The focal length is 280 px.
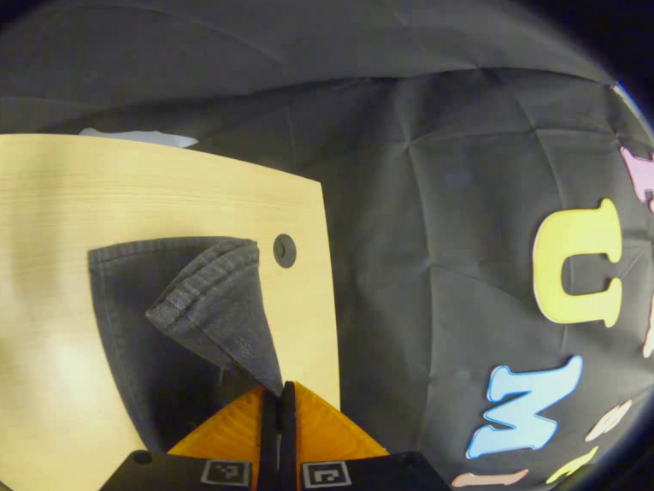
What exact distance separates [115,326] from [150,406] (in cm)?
12.8

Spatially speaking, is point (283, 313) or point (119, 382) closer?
point (119, 382)

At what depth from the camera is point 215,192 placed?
39.2 cm

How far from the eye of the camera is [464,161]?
2.459 feet

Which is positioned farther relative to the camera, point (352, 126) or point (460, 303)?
point (352, 126)

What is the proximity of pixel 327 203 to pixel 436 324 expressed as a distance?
578 millimetres

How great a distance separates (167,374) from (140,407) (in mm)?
67

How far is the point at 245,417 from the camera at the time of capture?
0.087m

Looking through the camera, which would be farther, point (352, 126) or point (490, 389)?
point (352, 126)

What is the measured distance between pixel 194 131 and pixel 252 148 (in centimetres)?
38.9

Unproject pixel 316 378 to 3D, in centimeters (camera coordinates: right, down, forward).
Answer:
(-1.3, 35.2, 57.2)

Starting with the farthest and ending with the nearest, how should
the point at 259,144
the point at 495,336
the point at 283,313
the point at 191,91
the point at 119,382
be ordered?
the point at 259,144
the point at 191,91
the point at 495,336
the point at 283,313
the point at 119,382

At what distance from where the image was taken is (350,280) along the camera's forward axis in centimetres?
86.1

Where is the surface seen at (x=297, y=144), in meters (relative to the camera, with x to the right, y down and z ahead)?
(-0.105, -0.477, 1.068)

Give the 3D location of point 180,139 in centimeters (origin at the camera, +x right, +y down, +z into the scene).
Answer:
(-78.3, -70.2, 127.6)

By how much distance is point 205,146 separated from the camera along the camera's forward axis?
4.484ft

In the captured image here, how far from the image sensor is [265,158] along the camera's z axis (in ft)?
3.803

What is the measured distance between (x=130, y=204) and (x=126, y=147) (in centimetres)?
9.1

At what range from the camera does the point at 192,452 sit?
5.6cm

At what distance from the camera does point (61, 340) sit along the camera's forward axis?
0.538 ft

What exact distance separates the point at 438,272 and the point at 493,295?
18.8 centimetres

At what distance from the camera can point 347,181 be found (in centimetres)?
93.0

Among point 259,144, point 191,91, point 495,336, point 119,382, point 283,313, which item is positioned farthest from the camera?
point 259,144
